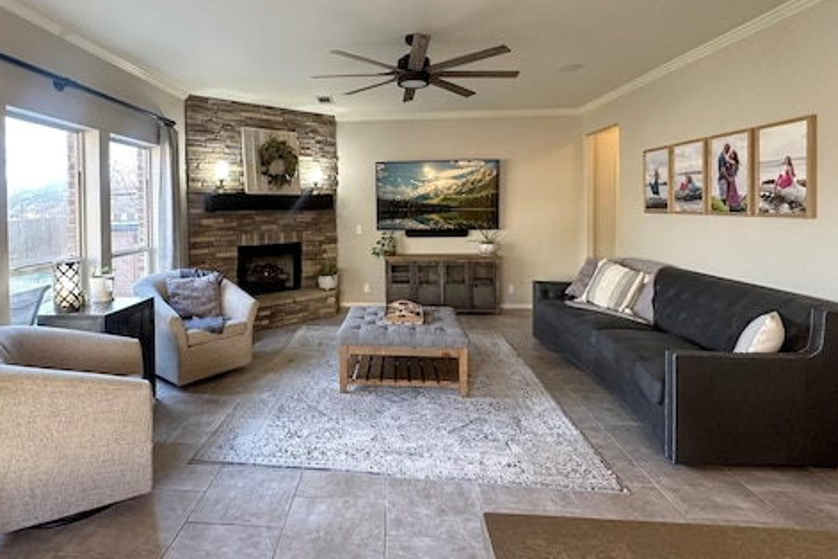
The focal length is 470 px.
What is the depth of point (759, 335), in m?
2.609
